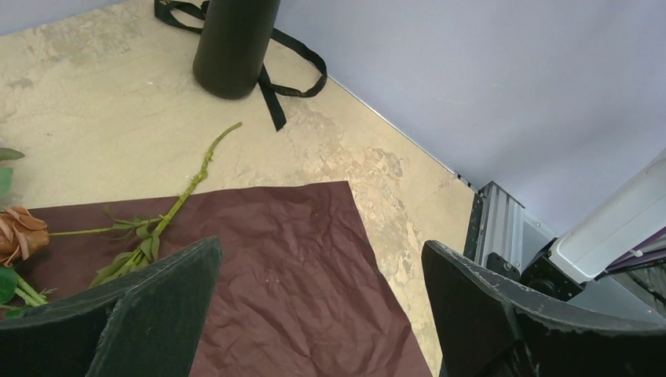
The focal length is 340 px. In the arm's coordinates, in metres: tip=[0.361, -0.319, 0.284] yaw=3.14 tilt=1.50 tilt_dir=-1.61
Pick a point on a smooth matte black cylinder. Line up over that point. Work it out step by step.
Smooth matte black cylinder: pixel (239, 23)
Going straight down, the gripper lands at: (218, 360)
Error right in the picture ≈ -0.074 m (measured in the arm's xy plane; from this camera angle, the point appears right of the landing spot)
Error up in the picture ≈ 0.365 m
Picture right, in the arm's axes = (cos(yaw), sin(yaw)) = (cos(3.14), sin(3.14)) = (-1.000, 0.002)
Picture up, in the arm's axes = (-sin(yaw), cos(yaw)) = (-0.002, -1.000)
Move = error right × picture right + error up × picture up = -0.074 × (-1.000, 0.002) + 0.365 × (-0.002, -1.000) = (0.073, -0.365) m
Goal = tip + move = (0.361, -0.319) + (0.073, -0.365) = (0.434, -0.684) m
Length of the move = √(0.073² + (-0.365)²) = 0.372 m
Already lined up (within 0.02 m)? 0.372 ≥ 0.02, so no
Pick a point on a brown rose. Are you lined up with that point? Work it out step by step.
Brown rose: pixel (23, 233)
Going straight down, the gripper lands at: (218, 360)
Error right in the picture ≈ -0.179 m
Error up in the picture ≈ 0.067 m
Picture right, in the arm's axes = (cos(yaw), sin(yaw)) = (cos(3.14), sin(3.14)) = (-1.000, 0.002)
Picture up, in the arm's axes = (-sin(yaw), cos(yaw)) = (-0.002, -1.000)
Move = error right × picture right + error up × picture up = -0.179 × (-1.000, 0.002) + 0.067 × (-0.002, -1.000) = (0.179, -0.067) m
Goal = tip + move = (0.361, -0.319) + (0.179, -0.067) = (0.540, -0.386) m
Length of the move = √(0.179² + (-0.067)²) = 0.191 m
Lined up (within 0.02 m)? 0.191 ≥ 0.02, so no
